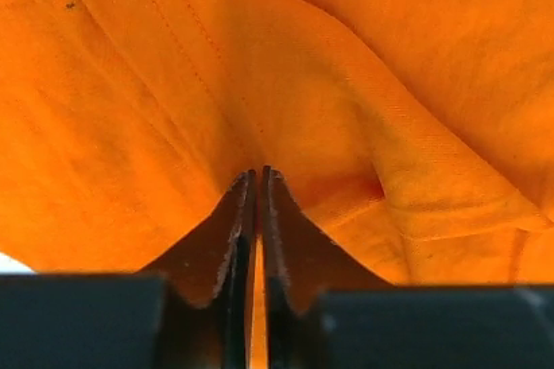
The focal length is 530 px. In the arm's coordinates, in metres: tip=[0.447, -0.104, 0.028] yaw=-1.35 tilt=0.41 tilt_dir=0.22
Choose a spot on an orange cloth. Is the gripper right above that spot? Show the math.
Orange cloth: pixel (406, 0)
Spot straight below the gripper: (256, 166)
Offset right in the image ≈ 0.039 m
Offset up in the image ≈ 0.050 m
Image right, in the arm's axes = (cos(yaw), sin(yaw)) = (cos(-1.35), sin(-1.35)) = (0.219, -0.976)
Image up, in the arm's axes = (-sin(yaw), cos(yaw)) = (0.976, 0.219)
Move = offset right × image right + offset up × image up = 0.039 × (0.219, -0.976) + 0.050 × (0.976, 0.219) = (0.057, -0.027) m
New position = tip + move = (0.447, -0.104) + (0.057, -0.027) = (0.504, -0.131) m
Distance to move = √(0.057² + (-0.027)²) = 0.063 m
Lined up (within 0.02 m)? 0.063 ≥ 0.02, so no
